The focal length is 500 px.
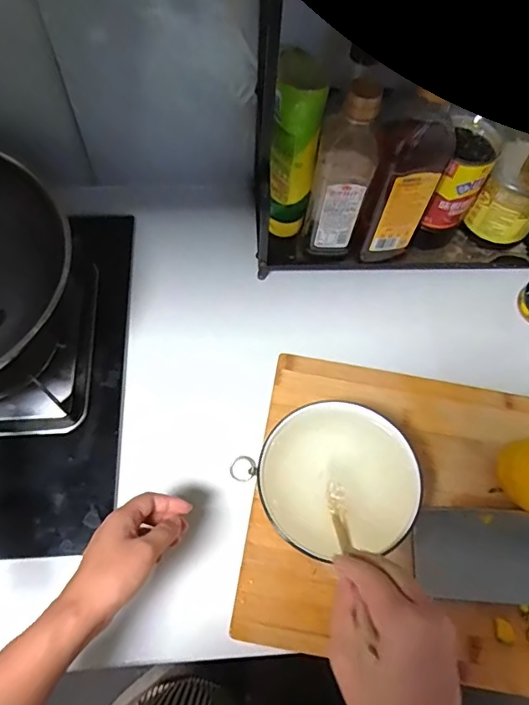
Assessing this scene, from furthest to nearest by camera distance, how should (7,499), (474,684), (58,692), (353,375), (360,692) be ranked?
(58,692), (353,375), (7,499), (474,684), (360,692)

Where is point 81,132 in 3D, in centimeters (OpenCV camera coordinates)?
(-24.1, -28.9, 65.9)

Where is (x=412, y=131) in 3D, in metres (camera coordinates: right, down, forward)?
(0.149, -0.224, 0.506)

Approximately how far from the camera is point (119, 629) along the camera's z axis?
0.489 metres

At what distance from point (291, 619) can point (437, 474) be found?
21.6 centimetres

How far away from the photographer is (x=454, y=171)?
1.871 ft

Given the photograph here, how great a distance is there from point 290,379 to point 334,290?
0.167 m

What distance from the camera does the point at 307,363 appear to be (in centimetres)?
60.0

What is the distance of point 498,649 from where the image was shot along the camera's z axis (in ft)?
1.569

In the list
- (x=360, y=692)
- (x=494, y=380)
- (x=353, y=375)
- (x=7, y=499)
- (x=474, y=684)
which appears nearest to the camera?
(x=360, y=692)

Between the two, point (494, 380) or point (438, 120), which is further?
point (494, 380)

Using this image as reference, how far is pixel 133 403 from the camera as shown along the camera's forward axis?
621mm

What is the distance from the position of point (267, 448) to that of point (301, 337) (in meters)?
0.247

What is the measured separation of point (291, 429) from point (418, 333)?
295 mm

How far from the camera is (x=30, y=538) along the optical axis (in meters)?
0.505

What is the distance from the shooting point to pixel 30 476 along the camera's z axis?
531mm

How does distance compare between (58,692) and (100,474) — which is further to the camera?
(58,692)

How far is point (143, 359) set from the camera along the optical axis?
0.634 meters

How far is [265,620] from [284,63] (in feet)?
1.818

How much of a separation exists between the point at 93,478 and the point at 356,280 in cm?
41.6

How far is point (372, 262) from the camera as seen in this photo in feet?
2.200

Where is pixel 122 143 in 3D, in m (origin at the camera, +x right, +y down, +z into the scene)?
(-0.194, -0.286, 0.684)

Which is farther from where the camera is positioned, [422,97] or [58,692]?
[58,692]
